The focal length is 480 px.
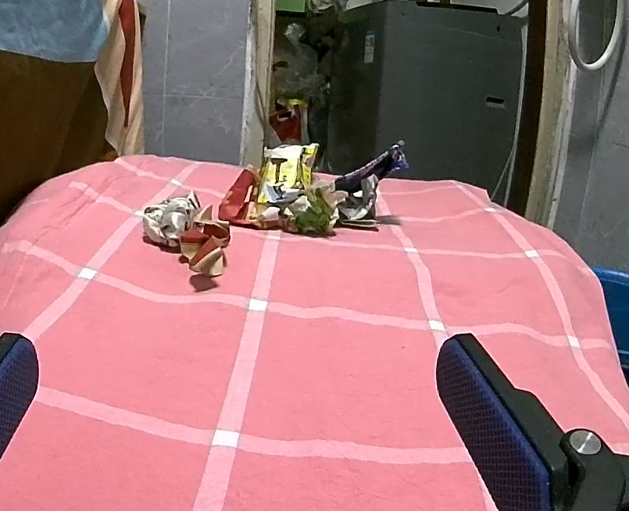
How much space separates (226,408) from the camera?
0.640 ft

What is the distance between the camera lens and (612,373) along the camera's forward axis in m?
0.261

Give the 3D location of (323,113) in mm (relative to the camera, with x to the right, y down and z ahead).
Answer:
(45, -553, 1829)

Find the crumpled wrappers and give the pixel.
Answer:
(276,194)

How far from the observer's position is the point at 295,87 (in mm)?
1869

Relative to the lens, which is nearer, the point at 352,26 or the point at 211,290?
the point at 211,290

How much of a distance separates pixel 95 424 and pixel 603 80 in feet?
4.032

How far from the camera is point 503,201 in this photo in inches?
55.94

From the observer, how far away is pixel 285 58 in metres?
1.815

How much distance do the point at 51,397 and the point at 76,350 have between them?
0.115ft

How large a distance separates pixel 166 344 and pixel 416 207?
1.116 ft

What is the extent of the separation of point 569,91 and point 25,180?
1.111 metres

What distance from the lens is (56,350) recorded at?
0.659ft

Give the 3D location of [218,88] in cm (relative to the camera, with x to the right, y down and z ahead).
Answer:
(-18.0, -32.0, 86.9)

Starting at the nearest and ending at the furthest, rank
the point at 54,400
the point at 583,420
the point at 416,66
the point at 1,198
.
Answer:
the point at 54,400
the point at 583,420
the point at 1,198
the point at 416,66

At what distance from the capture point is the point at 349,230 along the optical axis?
407 millimetres

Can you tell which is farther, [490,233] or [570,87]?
[570,87]

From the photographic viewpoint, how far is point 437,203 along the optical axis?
50.4 centimetres
